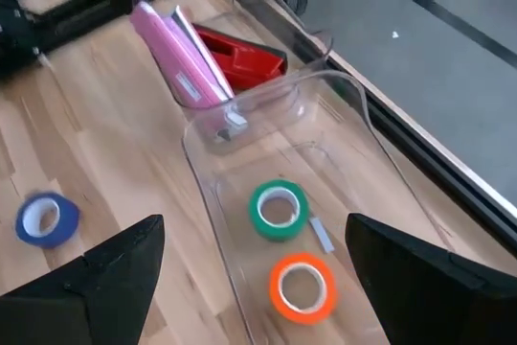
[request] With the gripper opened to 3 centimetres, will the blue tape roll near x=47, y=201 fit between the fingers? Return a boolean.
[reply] false
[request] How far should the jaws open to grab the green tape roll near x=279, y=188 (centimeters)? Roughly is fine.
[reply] 6 centimetres
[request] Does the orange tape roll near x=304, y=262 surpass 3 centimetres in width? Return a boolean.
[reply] true
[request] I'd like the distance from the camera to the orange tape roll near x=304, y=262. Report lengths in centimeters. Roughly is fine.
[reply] 29 centimetres
